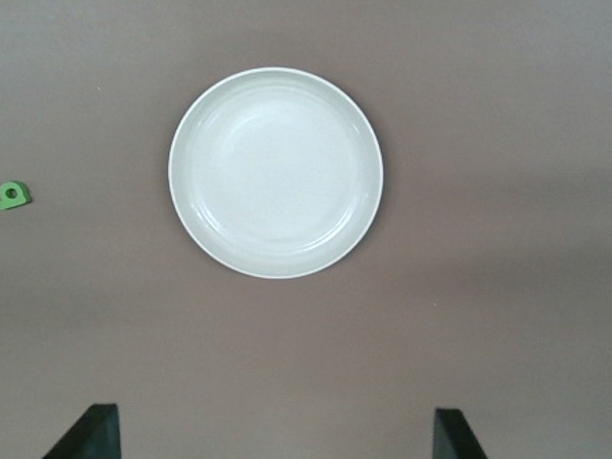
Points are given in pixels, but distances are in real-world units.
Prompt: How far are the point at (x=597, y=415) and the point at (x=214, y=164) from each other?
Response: about 19.5 in

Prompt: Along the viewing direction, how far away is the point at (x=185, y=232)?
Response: about 21.2 in

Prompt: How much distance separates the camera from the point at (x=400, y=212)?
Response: about 20.7 in

